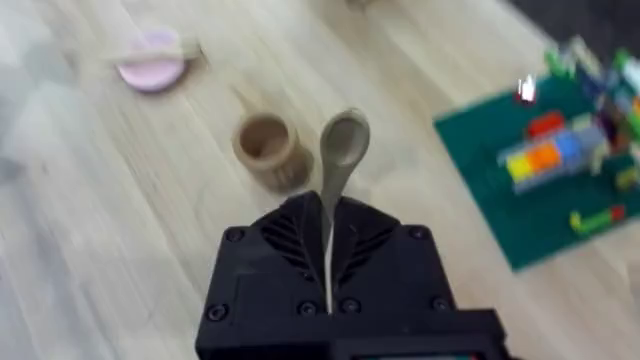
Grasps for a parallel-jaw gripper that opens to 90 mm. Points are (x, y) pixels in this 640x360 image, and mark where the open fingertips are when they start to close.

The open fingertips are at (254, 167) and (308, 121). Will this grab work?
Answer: No

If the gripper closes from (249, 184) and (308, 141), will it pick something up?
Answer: Yes

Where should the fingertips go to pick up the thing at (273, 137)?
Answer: [[234, 171], [307, 133]]

